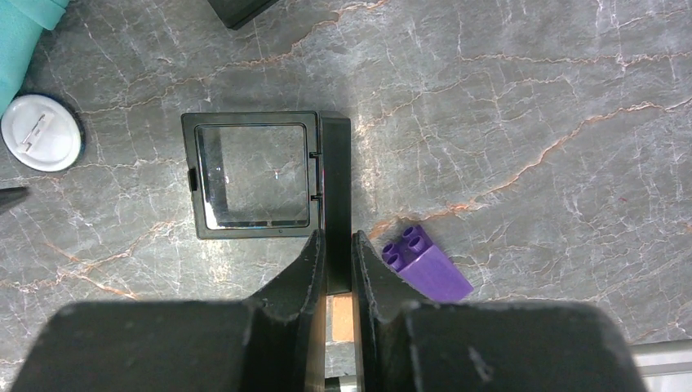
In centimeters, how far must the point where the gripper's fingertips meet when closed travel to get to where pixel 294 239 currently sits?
7.5

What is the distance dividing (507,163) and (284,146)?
0.438ft

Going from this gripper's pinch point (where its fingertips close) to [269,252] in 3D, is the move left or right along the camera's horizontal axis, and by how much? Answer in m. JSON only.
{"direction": "left", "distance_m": 0.045}

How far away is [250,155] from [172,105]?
0.162 feet

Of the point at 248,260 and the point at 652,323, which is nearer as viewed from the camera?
the point at 248,260

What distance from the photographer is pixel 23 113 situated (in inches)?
7.44

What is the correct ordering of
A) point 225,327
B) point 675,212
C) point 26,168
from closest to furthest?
point 225,327, point 26,168, point 675,212

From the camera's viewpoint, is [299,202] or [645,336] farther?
[645,336]

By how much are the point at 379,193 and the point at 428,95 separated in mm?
63

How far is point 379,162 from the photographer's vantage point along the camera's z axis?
208 mm

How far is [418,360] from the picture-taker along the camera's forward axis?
0.120ft

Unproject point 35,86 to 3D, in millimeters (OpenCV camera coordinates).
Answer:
(-166, -60, 188)

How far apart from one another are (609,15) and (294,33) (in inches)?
6.81

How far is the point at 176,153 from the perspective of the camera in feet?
0.66

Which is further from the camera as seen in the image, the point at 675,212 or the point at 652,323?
the point at 652,323

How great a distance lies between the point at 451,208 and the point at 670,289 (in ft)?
0.56

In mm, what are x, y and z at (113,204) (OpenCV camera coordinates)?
(-136, 4, 207)

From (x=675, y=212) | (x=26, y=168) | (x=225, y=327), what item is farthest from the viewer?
(x=675, y=212)

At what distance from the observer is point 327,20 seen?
0.19 metres

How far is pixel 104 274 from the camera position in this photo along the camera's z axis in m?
0.22

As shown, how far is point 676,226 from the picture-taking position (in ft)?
0.75

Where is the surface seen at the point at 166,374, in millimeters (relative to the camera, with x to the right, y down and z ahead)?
(-15, 15, 30)

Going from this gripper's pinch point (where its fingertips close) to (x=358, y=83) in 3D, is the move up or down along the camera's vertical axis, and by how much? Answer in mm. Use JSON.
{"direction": "up", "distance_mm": 80}

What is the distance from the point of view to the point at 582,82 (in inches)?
7.95

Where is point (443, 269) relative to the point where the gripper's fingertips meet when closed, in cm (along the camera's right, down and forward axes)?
(5.6, 2.2, 4.3)

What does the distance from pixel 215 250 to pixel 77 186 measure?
8.7cm

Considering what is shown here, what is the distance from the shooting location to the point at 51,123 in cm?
19.1
